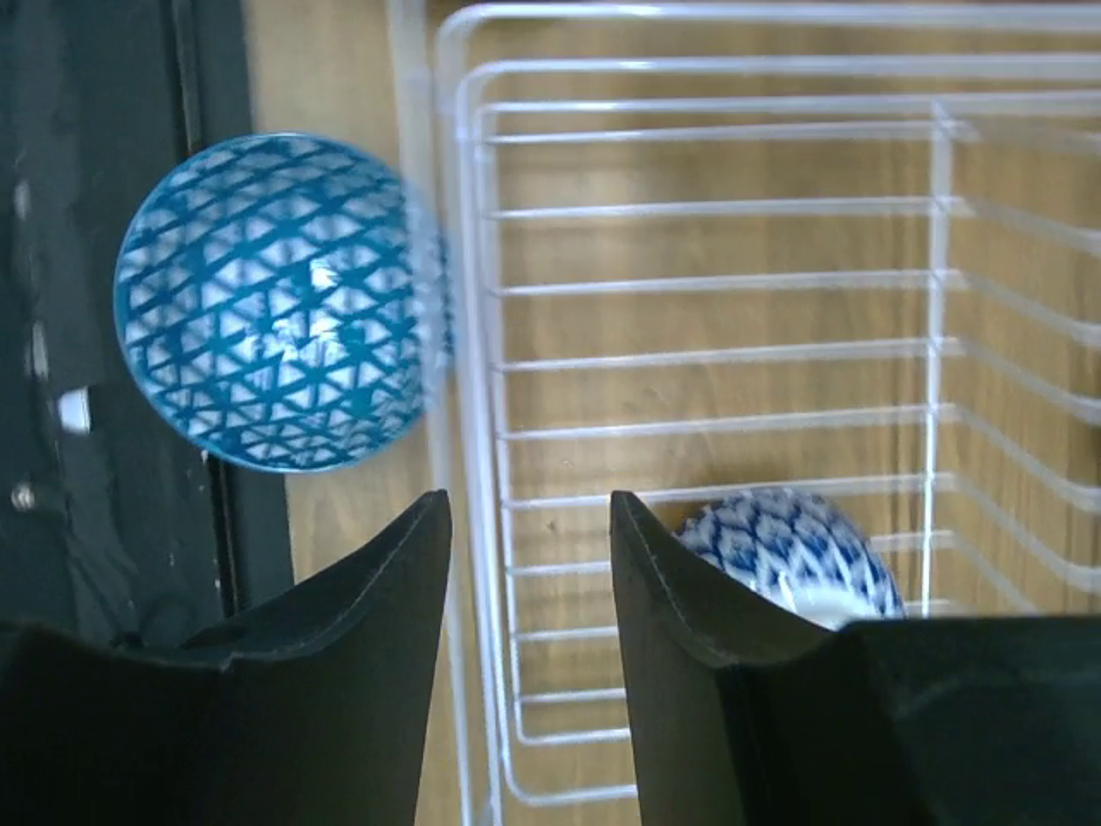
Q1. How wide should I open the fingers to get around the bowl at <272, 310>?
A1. About 115 mm.

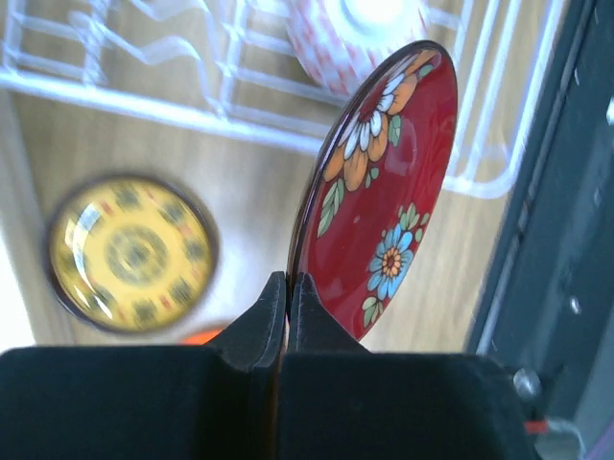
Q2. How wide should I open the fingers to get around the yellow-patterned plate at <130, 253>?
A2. About 147 mm.

